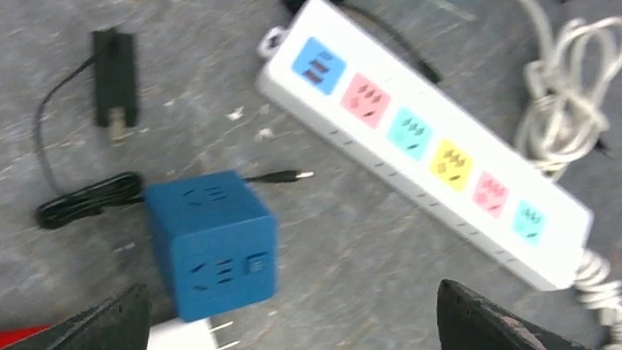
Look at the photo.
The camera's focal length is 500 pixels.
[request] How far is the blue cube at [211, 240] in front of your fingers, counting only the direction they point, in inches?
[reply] Roughly 3.1 in.
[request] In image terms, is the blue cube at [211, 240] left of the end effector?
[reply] Yes.
